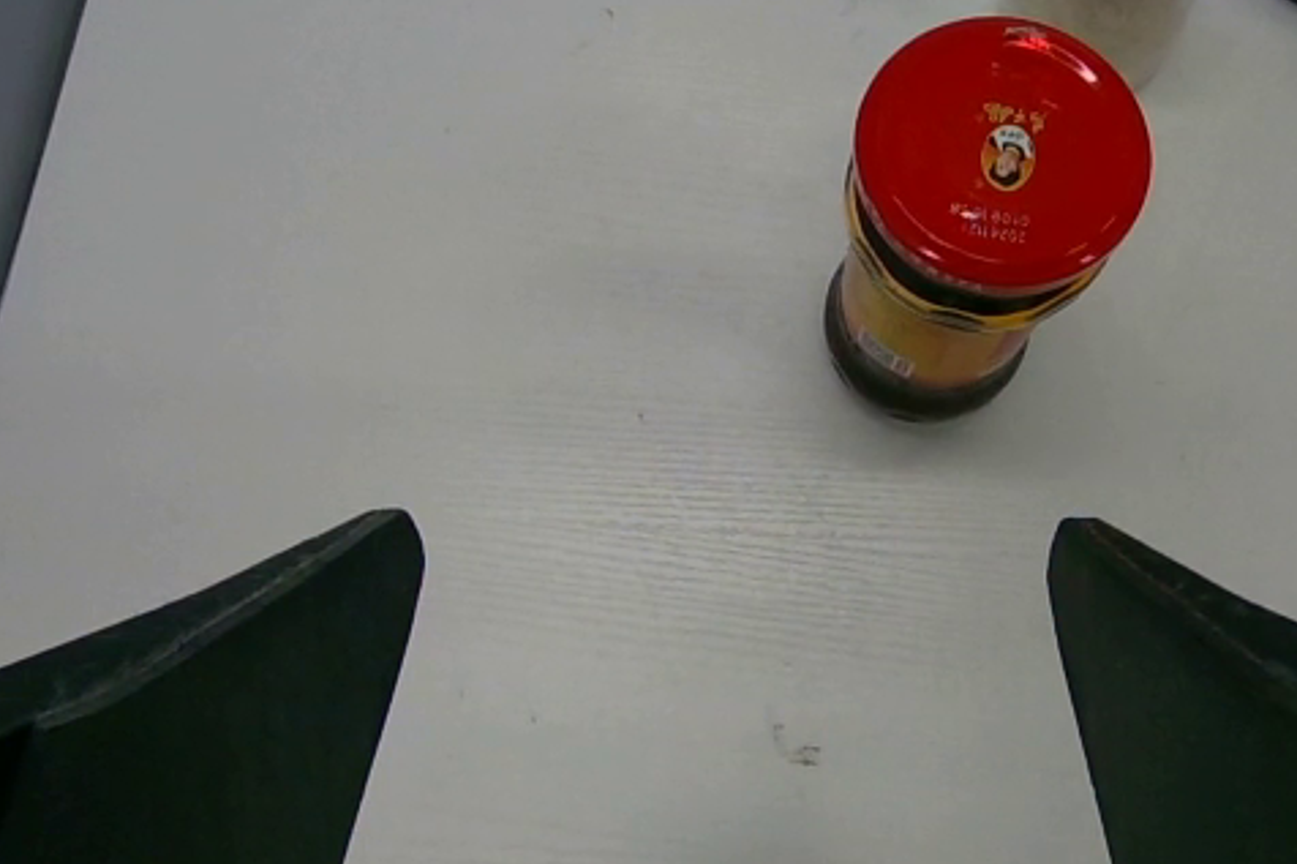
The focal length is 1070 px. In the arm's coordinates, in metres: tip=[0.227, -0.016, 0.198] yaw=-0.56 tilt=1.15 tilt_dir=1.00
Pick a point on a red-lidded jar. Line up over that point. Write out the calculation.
Red-lidded jar: at (998, 153)
Spot straight below the gripper: (745, 632)
Error right in the picture ≈ 0.054 m
Error up in the picture ≈ 0.091 m
Picture right, in the arm's axes = (cos(yaw), sin(yaw)) = (cos(-0.56), sin(-0.56)) = (0.847, -0.531)
Picture up, in the arm's axes = (-sin(yaw), cos(yaw)) = (0.531, 0.847)
Move = error right × picture right + error up × picture up = 0.054 × (0.847, -0.531) + 0.091 × (0.531, 0.847) = (0.094, 0.048) m
Target = tip + move = (0.227, -0.016) + (0.094, 0.048) = (0.321, 0.032) m
Length of the move = √(0.094² + 0.048²) = 0.106 m
Already lined up (within 0.02 m)? 0.106 ≥ 0.02, so no
